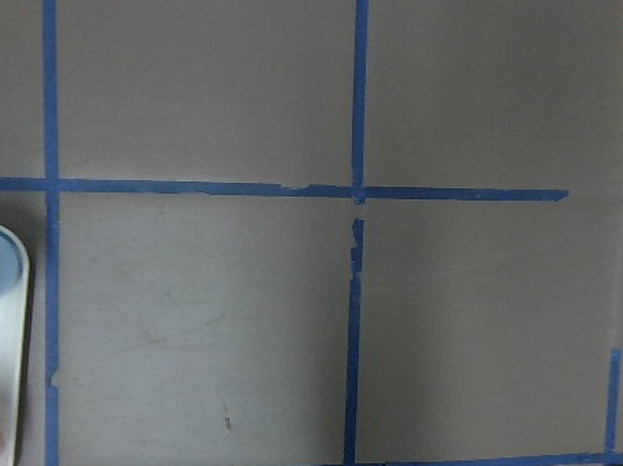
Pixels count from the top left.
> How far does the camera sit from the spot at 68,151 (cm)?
51.0
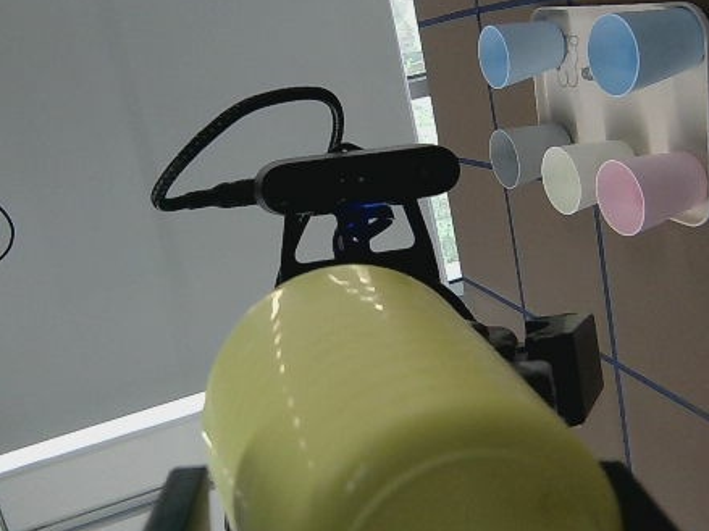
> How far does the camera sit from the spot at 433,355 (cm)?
14.0
